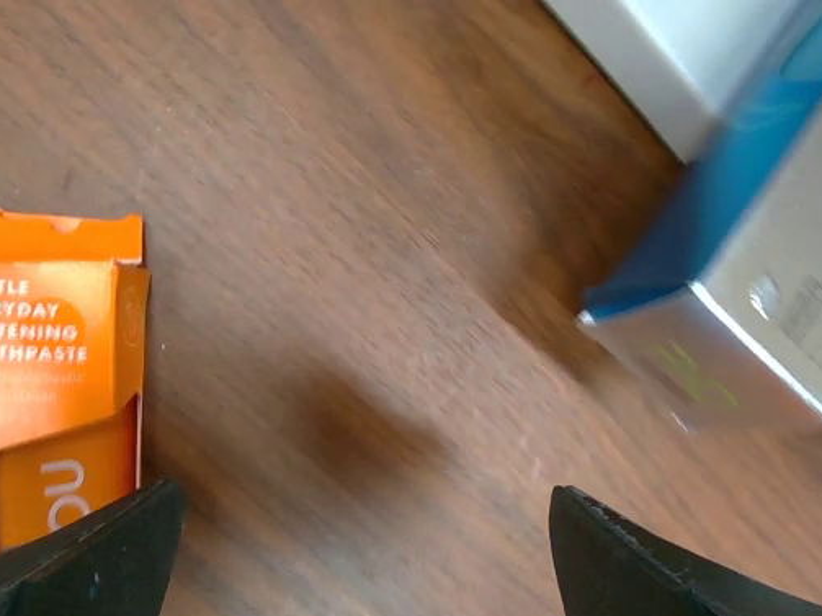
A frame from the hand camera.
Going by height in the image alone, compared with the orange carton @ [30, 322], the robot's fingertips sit lower.
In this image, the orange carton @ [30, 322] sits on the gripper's left.
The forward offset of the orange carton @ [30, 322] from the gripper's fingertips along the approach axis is 0.017 meters.
